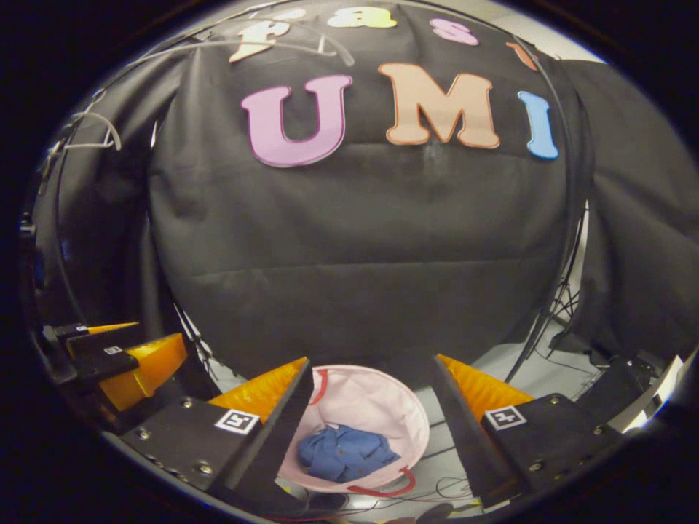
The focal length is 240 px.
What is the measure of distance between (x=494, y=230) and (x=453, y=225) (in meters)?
0.137

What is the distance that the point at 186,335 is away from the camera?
61.1cm

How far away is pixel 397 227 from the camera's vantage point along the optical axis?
55.6cm

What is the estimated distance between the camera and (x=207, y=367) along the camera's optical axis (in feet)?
2.184

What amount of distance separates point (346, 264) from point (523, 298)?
66.4 centimetres

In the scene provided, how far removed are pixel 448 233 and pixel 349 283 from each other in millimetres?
293

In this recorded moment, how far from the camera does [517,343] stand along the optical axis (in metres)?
0.951

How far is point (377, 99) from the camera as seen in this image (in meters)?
0.446

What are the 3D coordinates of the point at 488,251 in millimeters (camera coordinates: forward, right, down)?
(579, 394, -36)

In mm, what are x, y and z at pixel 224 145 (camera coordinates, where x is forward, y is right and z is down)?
(480, -339, -347)

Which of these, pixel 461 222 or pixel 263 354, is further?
pixel 263 354

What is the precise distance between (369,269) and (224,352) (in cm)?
59.4

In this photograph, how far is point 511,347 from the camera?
1.001 m

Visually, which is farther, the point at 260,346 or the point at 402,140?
the point at 260,346

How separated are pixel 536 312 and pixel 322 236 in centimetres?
104.8

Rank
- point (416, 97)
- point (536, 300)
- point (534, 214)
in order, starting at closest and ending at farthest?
1. point (416, 97)
2. point (534, 214)
3. point (536, 300)

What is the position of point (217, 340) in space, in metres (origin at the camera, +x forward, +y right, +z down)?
(0.642, -0.443, 0.286)

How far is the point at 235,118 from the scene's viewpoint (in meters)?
0.458

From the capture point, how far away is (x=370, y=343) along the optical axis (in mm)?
655

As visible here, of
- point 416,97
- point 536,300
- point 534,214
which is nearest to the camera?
point 416,97

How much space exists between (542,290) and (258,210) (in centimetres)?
104.9

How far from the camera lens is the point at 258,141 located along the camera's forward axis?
0.497m
